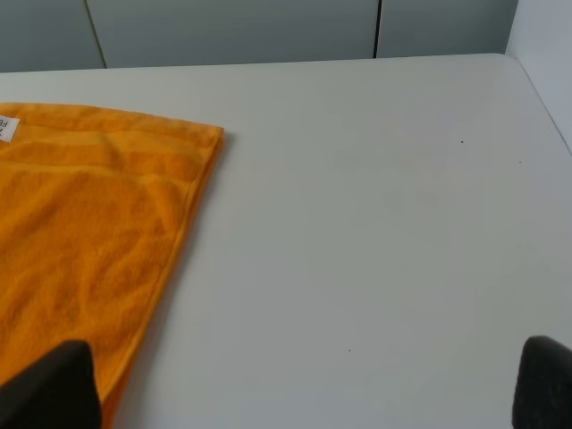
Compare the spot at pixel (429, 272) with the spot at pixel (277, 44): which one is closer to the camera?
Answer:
The spot at pixel (429, 272).
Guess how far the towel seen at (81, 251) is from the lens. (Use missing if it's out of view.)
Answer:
17.9 in.
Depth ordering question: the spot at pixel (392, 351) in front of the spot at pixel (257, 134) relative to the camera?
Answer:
Yes.
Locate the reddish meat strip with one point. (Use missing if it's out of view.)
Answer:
missing
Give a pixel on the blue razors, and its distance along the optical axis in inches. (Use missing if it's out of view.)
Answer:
missing
